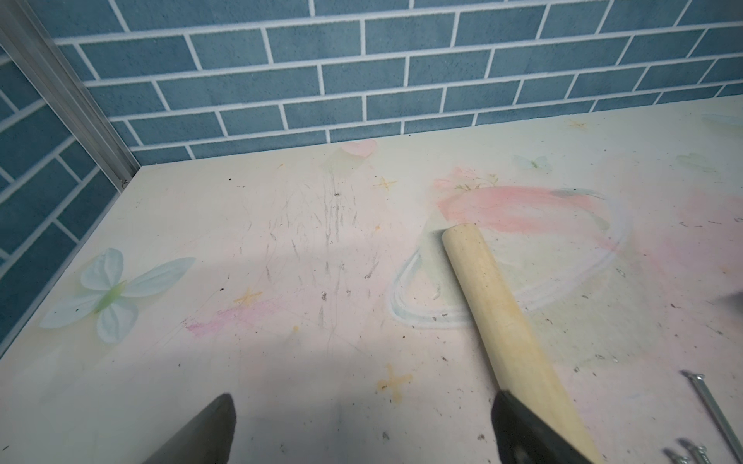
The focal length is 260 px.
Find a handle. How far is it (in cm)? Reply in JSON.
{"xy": [522, 366], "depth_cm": 15.7}
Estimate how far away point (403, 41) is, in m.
0.33
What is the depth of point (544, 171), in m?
0.32
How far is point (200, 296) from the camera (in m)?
0.22
